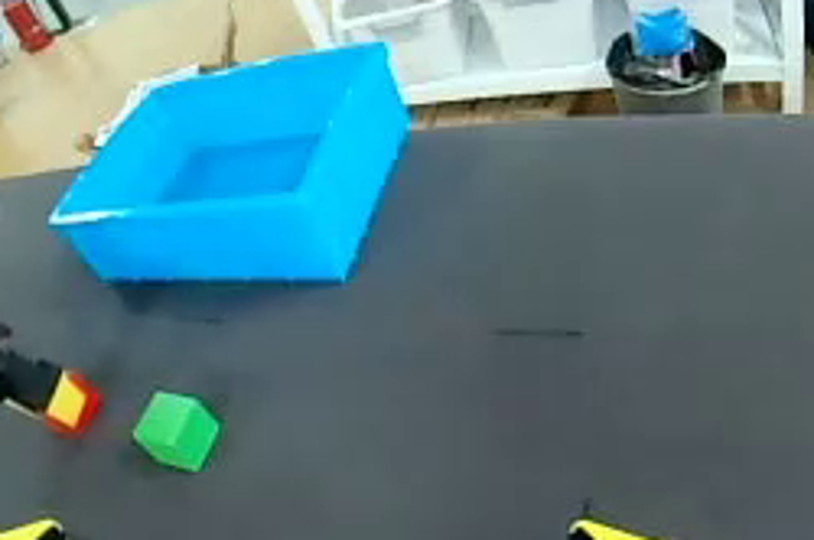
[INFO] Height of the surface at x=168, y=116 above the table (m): 0.046
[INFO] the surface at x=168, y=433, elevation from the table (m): 0.026
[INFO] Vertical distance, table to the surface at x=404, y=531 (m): 0.000
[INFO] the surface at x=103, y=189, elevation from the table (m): 0.052
